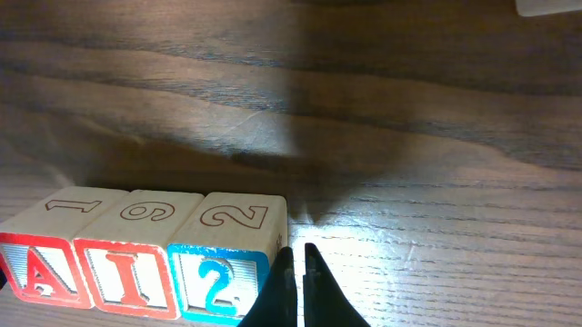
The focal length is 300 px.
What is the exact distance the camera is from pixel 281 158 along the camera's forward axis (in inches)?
3.91

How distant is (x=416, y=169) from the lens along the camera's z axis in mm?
92

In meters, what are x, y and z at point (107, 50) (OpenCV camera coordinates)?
(-0.060, -0.037, 0.097)

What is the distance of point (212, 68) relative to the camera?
93mm

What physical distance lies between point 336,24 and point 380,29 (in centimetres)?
1.2

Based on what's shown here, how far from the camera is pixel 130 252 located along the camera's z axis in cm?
8.4

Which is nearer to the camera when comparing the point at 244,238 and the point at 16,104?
the point at 244,238

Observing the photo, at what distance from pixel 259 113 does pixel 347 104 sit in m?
0.03

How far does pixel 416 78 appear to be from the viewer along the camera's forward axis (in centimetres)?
8.3

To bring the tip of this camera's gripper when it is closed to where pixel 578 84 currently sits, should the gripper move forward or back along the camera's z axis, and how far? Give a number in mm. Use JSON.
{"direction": "back", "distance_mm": 19}

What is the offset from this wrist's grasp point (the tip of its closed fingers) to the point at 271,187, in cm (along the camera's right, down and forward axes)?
(-0.6, -2.6, 0.9)

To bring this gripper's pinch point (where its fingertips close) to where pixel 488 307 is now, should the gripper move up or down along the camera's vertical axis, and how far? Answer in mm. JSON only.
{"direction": "down", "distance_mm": 18}

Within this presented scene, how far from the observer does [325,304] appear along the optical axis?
6.1 cm

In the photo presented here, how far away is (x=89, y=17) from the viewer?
0.308 feet

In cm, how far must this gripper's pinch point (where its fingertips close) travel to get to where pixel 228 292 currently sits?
2.0

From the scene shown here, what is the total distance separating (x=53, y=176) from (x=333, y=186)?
0.378ft

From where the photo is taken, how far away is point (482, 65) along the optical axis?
0.08 m

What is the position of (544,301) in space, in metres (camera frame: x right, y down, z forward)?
(0.088, 0.048, 0.101)

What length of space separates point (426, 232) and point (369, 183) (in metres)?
0.03

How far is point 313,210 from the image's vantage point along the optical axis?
0.10 meters

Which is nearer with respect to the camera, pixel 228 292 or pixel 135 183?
pixel 228 292

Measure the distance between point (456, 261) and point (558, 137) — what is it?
4.9 cm

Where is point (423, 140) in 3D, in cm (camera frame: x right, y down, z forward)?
(4.1, -0.7, 8.9)

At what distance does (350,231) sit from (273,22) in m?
0.07

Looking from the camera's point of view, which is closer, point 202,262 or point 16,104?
point 202,262
